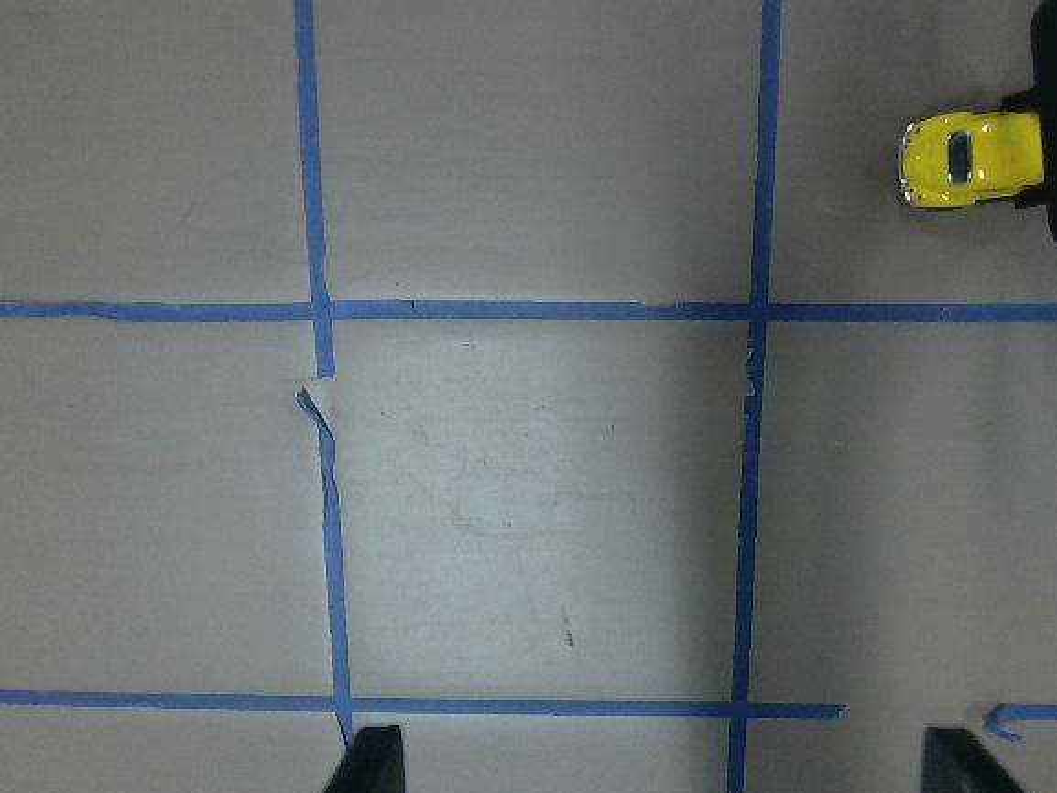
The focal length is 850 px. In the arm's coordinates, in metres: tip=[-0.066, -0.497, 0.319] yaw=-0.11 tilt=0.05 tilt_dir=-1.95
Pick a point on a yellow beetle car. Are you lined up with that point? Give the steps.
Yellow beetle car: pixel (962, 160)
Where the gripper would land: (624, 453)
Error right in the image ≈ 0.169 m
Error up in the image ≈ 0.149 m
Image right, in the arm's axes = (cos(yaw), sin(yaw)) = (cos(-0.11), sin(-0.11)) = (0.994, -0.110)
Image up, in the arm's axes = (-sin(yaw), cos(yaw)) = (0.110, 0.994)
Move = error right × image right + error up × image up = 0.169 × (0.994, -0.110) + 0.149 × (0.110, 0.994) = (0.184, 0.130) m
Target = tip + move = (-0.066, -0.497) + (0.184, 0.130) = (0.118, -0.367) m
Length of the move = √(0.184² + 0.130²) = 0.225 m
Lined up (within 0.02 m)? 0.225 ≥ 0.02, so no
